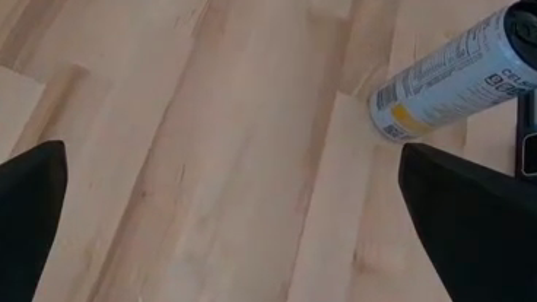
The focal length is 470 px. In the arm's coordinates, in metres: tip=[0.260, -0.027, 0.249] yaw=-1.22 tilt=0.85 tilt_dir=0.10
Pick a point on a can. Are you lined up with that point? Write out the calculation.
Can: at (514, 51)
Going straight down, the gripper lands at: (117, 274)
Offset right in the image ≈ 0.218 m
Offset up in the image ≈ 0.119 m
Image right, in the arm's axes = (cos(yaw), sin(yaw)) = (cos(-1.22), sin(-1.22)) = (0.344, -0.939)
Image up, in the arm's axes = (-sin(yaw), cos(yaw)) = (0.939, 0.344)
Move = offset right × image right + offset up × image up = 0.218 × (0.344, -0.939) + 0.119 × (0.939, 0.344) = (0.187, -0.164) m
Target = tip + move = (0.260, -0.027) + (0.187, -0.164) = (0.447, -0.191) m
Length of the move = √(0.187² + (-0.164)²) = 0.249 m
Lined up (within 0.02 m)? 0.249 ≥ 0.02, so no
